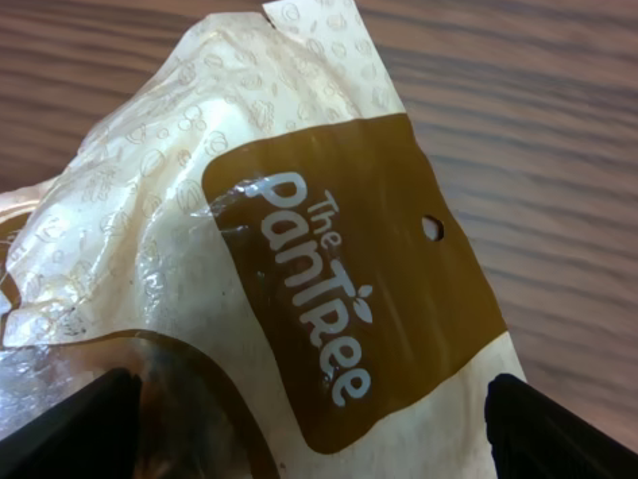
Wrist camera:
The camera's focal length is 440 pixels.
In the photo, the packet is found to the left of the gripper.
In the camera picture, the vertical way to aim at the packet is up.
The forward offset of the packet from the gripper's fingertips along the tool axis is 0.014 m.
